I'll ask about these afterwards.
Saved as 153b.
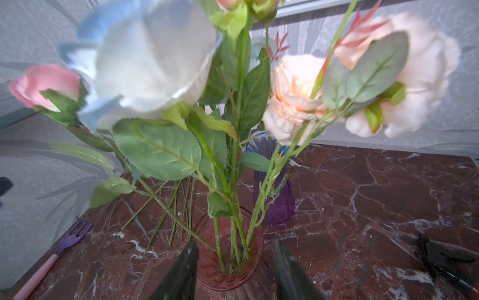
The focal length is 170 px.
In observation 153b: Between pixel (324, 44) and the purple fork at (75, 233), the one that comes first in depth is pixel (324, 44).
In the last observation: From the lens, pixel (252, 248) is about 22.0 cm away.
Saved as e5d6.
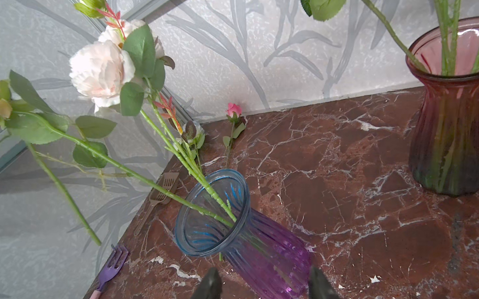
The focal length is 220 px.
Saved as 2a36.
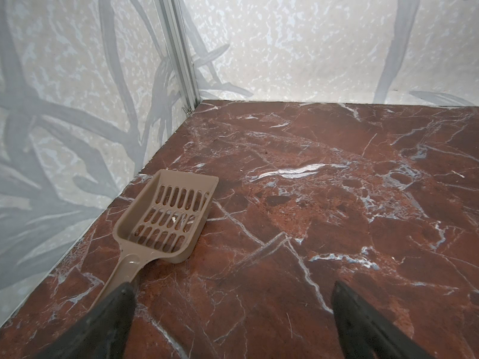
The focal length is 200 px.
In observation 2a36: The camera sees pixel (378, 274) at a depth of 17.1 cm.
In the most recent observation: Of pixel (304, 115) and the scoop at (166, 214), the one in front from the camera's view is the scoop at (166, 214).
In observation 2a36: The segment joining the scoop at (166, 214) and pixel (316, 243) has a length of 16.5 cm.
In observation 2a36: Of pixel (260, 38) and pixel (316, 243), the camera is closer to pixel (316, 243).
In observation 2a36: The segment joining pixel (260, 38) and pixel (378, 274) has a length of 39.0 cm.
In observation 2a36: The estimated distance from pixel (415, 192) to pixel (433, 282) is 9.4 cm.
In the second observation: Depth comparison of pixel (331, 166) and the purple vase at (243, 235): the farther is pixel (331, 166).
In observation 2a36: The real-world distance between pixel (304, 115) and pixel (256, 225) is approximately 22.6 cm.
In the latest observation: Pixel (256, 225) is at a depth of 21.5 cm.
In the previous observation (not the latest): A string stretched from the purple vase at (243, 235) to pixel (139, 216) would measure 60.5 cm.
